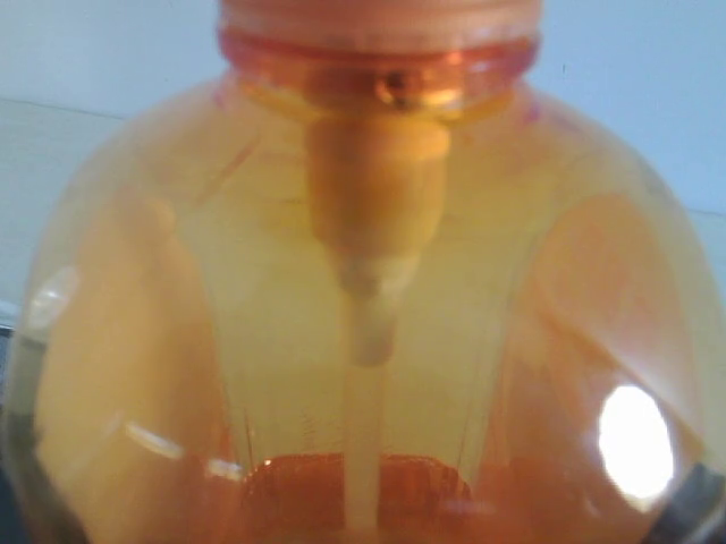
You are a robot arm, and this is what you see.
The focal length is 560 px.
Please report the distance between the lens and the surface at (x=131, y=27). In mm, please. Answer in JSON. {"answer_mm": 513}
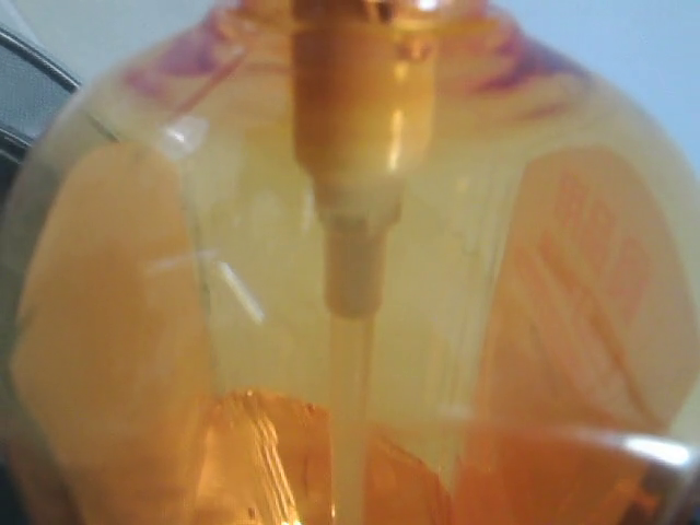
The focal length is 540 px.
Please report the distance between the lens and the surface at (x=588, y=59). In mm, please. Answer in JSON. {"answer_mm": 418}
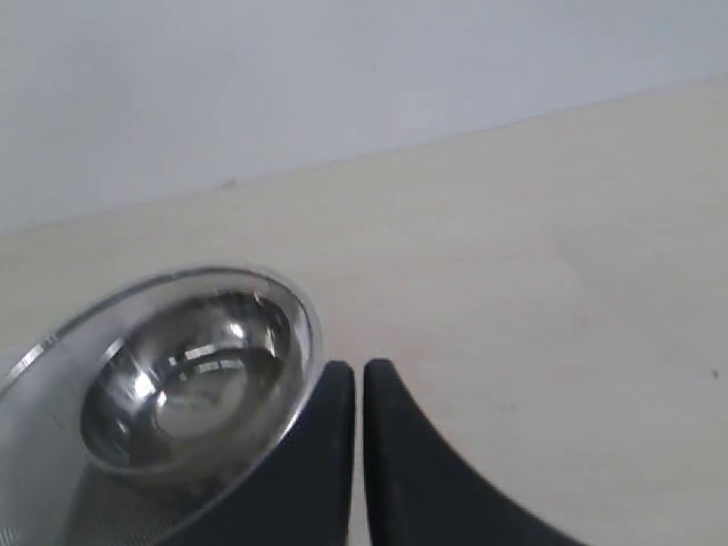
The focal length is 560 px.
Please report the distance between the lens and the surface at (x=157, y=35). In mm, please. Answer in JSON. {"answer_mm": 624}
